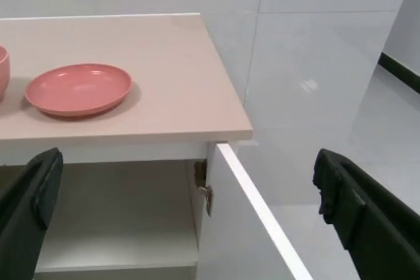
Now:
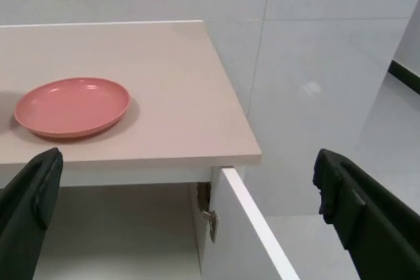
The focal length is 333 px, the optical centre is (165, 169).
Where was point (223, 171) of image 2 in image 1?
[218, 146]
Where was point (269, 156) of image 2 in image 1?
[265, 146]
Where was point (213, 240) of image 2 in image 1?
[209, 214]
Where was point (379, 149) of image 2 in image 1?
[373, 141]
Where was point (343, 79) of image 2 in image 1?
[335, 71]
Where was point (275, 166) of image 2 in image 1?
[271, 156]
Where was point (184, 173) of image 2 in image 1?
[181, 149]
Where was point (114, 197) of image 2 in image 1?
[116, 182]
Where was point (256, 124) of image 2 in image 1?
[252, 115]
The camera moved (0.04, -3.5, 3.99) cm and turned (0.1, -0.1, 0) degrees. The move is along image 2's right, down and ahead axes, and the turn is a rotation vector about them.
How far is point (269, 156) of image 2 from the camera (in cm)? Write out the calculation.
Match in image 1: (265, 146)
Lens distortion: small
With the camera's turn undone = (265, 146) rotated by (-0.1, 0.1, 0) degrees = (266, 147)
Disparity in y = 147 - 156 = -9 px, too small to triangulate
Estimated depth ≈ 121.4 cm
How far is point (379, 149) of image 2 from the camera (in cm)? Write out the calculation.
Match in image 1: (373, 141)
Lens distortion: small
With the camera's turn undone = (373, 141) rotated by (-0.1, 0.1, 0) degrees = (374, 142)
Disparity in y = 142 - 149 = -7 px, too small to triangulate
Estimated depth ≈ 157.3 cm
